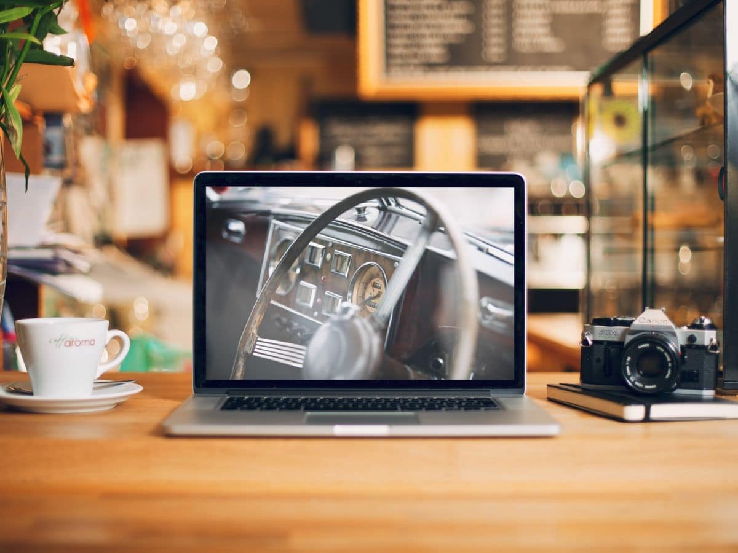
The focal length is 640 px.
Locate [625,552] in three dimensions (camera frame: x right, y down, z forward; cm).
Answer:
(17, 18, 42)

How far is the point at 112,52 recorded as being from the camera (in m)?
2.23

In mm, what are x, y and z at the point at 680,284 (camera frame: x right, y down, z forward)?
(702, 17, 1448)

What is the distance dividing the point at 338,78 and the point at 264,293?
10.7ft

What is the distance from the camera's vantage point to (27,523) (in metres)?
0.45

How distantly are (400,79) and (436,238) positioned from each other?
1.92m

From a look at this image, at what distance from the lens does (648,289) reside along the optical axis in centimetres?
136

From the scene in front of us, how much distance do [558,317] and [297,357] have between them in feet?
5.44

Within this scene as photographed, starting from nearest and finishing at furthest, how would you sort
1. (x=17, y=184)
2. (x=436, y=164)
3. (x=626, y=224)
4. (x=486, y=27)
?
(x=17, y=184) < (x=626, y=224) < (x=486, y=27) < (x=436, y=164)

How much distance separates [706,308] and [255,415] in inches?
43.3

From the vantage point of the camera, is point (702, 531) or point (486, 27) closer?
point (702, 531)

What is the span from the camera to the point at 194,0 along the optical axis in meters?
2.08

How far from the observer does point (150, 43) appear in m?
2.03

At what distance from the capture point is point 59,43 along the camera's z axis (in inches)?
45.3

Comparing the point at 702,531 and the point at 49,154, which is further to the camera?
the point at 49,154

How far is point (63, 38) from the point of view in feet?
3.81

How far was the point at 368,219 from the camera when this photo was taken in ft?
2.54

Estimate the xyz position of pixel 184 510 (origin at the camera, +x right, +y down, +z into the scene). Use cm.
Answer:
(-13, 17, 47)

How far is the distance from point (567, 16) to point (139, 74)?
1892 millimetres

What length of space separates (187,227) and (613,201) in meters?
2.49

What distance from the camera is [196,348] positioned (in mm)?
757

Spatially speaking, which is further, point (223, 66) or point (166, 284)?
point (223, 66)

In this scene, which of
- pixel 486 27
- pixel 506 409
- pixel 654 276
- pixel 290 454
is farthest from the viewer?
pixel 486 27
